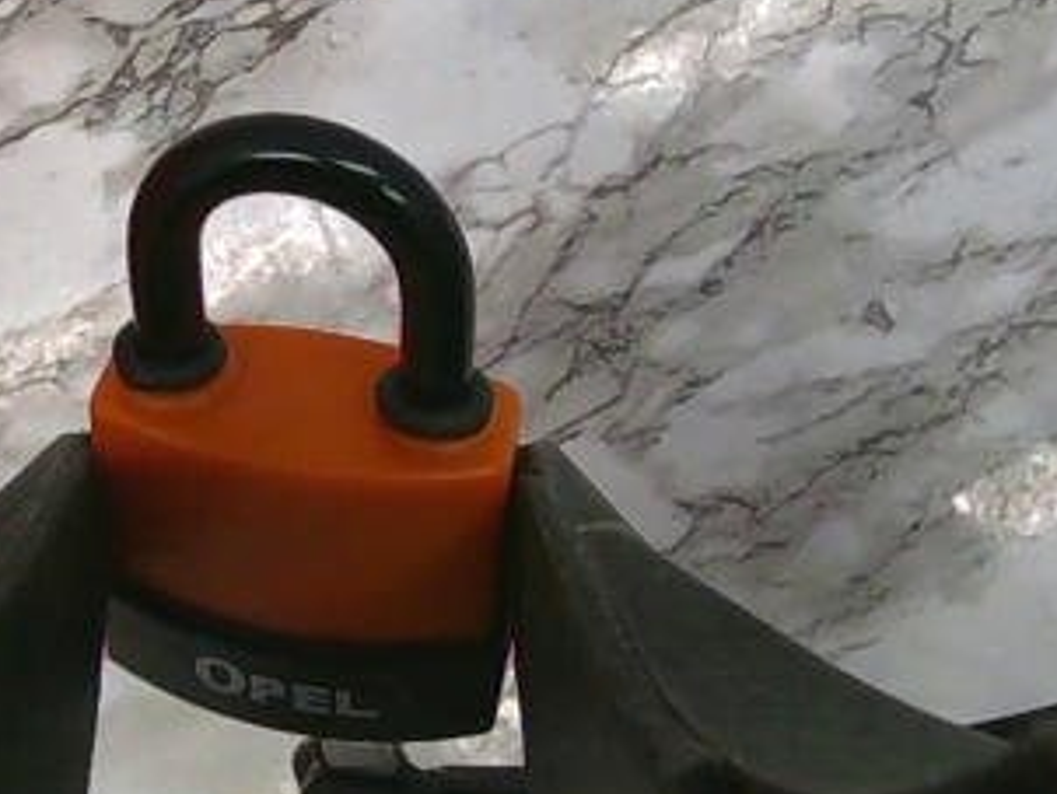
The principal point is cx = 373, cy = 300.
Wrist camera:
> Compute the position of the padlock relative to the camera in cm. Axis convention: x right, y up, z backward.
[-0.6, -1.7, -13.1]
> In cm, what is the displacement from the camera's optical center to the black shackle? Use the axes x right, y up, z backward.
[-0.6, 1.3, -12.5]
